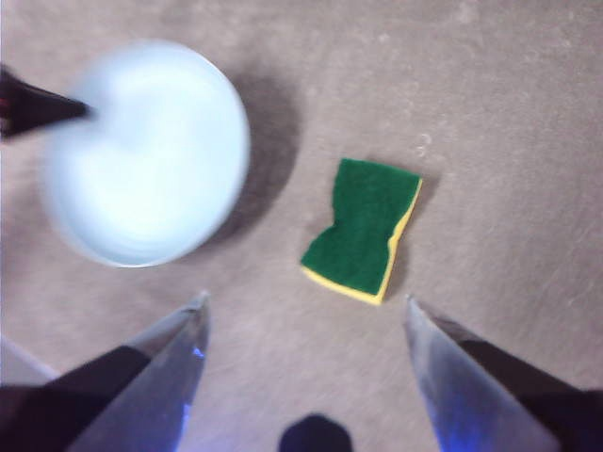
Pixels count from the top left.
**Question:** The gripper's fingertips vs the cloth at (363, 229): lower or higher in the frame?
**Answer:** lower

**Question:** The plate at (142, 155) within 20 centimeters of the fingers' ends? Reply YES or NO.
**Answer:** NO

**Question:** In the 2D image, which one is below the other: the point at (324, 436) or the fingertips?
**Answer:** the point at (324, 436)

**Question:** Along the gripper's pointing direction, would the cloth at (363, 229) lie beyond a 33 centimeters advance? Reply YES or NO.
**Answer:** NO

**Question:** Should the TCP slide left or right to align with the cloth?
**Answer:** right

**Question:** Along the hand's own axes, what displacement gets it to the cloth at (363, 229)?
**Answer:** 4.2 centimeters right, 4.7 centimeters down, 18.2 centimeters forward

